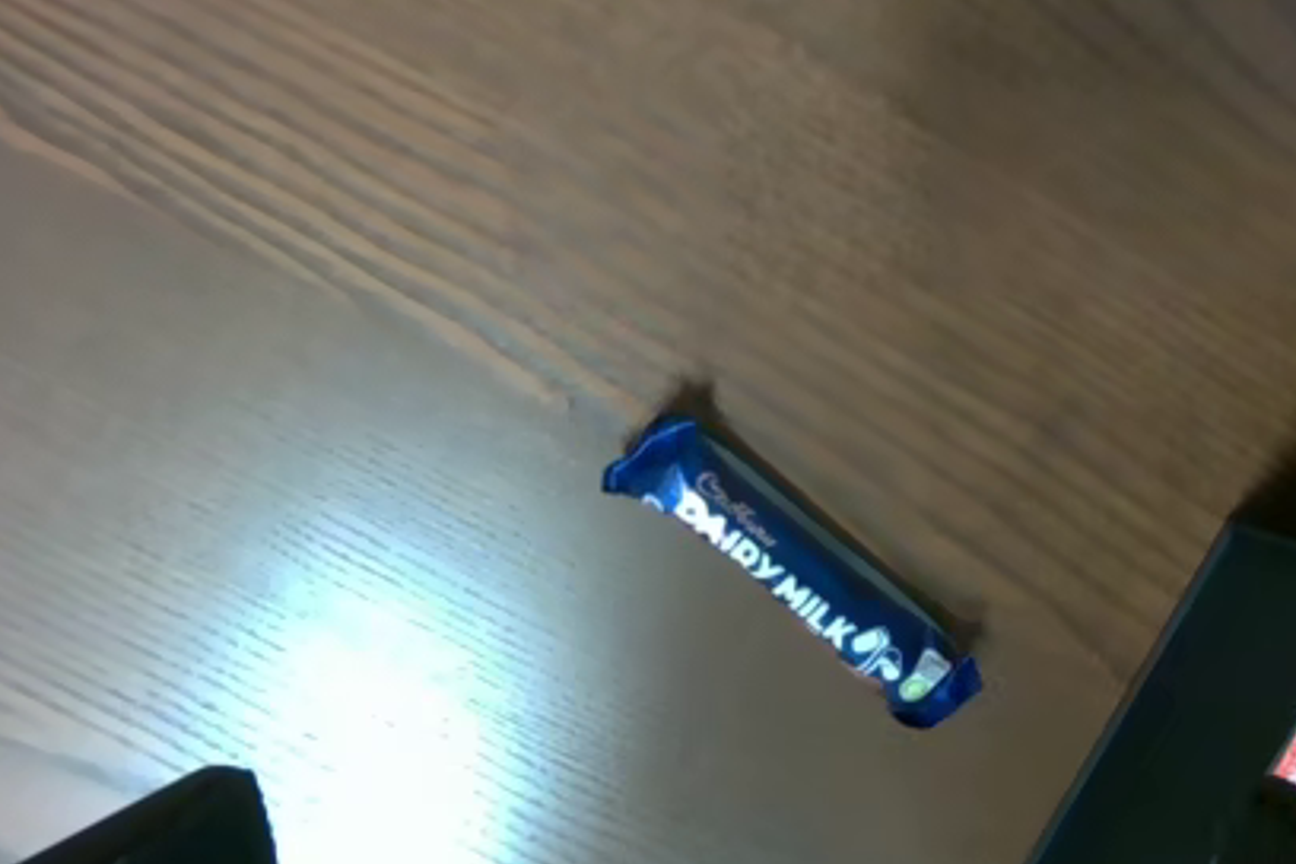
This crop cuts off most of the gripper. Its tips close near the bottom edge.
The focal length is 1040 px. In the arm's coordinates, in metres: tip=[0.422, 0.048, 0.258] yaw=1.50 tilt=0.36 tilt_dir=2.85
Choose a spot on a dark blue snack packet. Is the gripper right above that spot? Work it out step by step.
Dark blue snack packet: at (681, 471)
Going straight down, the gripper lands at: (668, 491)
Gap right in the picture: about 0.004 m
Gap up in the picture: about 0.006 m
Picture right, in the arm's axes = (cos(yaw), sin(yaw)) = (cos(1.50), sin(1.50)) = (0.071, 0.997)
Picture up, in the arm's axes = (-sin(yaw), cos(yaw)) = (-0.997, 0.071)
Move = gap right * picture right + gap up * picture up = 0.004 * (0.071, 0.997) + 0.006 * (-0.997, 0.071) = (-0.006, 0.004) m
Goal = tip + move = (0.422, 0.048) + (-0.006, 0.004) = (0.416, 0.052) m
Distance to move = sqrt((-0.006)^2 + 0.004^2) = 0.007 m
Lined up (within 0.02 m)? 0.007 < 0.02, so yes
